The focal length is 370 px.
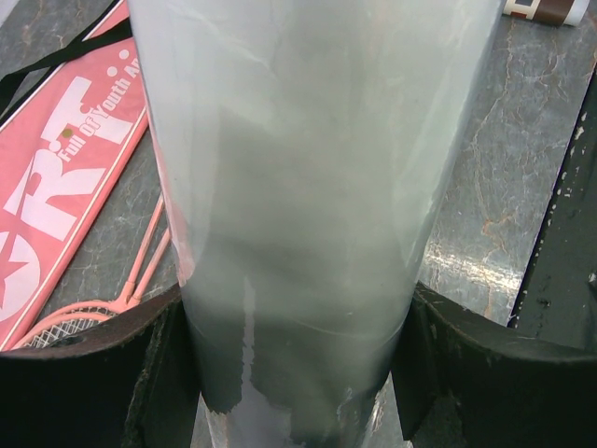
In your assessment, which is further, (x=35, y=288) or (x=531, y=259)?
(x=35, y=288)

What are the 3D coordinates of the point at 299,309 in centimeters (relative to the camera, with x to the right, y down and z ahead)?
(-0.1, 1.8, 7.9)

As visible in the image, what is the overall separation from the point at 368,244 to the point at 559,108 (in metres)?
0.35

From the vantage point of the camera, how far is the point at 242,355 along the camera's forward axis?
0.296 ft

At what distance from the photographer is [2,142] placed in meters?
0.42

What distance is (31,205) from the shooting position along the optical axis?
386mm

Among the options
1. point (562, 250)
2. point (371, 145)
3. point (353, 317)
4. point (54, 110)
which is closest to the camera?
point (371, 145)

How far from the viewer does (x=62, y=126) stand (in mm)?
408

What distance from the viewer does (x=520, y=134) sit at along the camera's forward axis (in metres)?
0.32

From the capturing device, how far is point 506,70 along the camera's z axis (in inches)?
13.49

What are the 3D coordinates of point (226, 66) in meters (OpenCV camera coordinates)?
(-0.012, -0.025, 0.057)

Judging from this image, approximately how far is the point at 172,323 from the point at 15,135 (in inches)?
18.16

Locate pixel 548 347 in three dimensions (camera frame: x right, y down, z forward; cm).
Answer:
(4.5, 2.3, 6.7)

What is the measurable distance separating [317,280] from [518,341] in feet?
0.14

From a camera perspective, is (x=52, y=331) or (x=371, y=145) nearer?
(x=371, y=145)

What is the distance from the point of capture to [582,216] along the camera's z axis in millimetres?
295

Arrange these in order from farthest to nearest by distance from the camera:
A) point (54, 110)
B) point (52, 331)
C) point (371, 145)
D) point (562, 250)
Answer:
point (54, 110)
point (52, 331)
point (562, 250)
point (371, 145)

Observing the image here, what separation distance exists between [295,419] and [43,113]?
0.48m

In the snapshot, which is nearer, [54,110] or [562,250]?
[562,250]

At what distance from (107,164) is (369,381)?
0.38 metres

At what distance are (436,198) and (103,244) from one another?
1.247ft

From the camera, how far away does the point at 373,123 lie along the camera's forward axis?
6.0cm

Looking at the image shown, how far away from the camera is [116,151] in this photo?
0.39 m
